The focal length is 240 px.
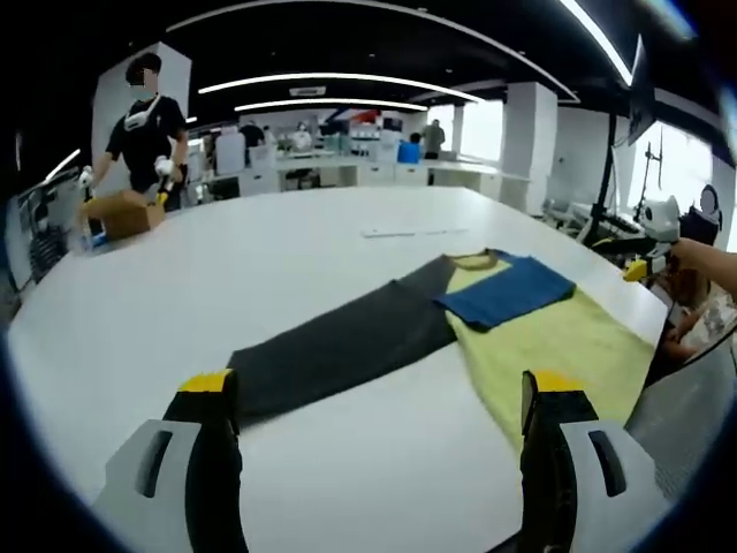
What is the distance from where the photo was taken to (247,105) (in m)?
4.396

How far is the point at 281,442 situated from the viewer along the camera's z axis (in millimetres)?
169

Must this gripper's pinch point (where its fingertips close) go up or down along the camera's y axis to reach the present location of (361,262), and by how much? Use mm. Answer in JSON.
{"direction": "up", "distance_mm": 71}

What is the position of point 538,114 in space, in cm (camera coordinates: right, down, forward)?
(251.3, -249.0, 261.8)

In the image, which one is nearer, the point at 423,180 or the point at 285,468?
the point at 285,468

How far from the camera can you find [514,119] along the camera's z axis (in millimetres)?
3014

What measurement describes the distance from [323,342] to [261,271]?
8.77 inches

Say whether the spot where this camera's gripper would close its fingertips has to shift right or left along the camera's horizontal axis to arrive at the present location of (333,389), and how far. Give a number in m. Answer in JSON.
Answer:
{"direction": "left", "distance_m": 0.042}

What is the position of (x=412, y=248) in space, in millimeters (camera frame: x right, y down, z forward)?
(74, -54, 520)

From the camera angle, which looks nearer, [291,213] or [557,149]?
[291,213]

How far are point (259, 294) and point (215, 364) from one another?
14.8cm

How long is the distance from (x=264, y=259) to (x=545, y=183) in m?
4.336

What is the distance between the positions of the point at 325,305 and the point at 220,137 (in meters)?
2.333

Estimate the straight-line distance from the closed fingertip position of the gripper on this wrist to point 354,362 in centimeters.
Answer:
13.8

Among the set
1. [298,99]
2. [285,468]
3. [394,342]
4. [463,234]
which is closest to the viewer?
[285,468]

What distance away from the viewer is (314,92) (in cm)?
450.0

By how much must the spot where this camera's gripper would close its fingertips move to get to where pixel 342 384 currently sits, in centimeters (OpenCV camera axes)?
(-3.3, 6.1, 10.3)

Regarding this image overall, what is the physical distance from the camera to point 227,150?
5.796ft

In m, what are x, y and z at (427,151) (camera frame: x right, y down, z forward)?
(0.851, -2.094, 3.790)

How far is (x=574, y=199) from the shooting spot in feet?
9.590

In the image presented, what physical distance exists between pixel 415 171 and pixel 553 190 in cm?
264.3

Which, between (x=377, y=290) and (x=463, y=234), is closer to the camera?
(x=377, y=290)

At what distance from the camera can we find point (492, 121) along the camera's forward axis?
411.3 cm

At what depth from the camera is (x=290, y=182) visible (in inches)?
175.91

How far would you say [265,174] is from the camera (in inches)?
82.56

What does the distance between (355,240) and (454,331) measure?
325mm

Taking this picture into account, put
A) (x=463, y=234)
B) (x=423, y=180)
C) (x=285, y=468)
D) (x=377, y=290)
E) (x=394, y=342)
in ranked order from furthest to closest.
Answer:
(x=423, y=180) → (x=463, y=234) → (x=377, y=290) → (x=394, y=342) → (x=285, y=468)
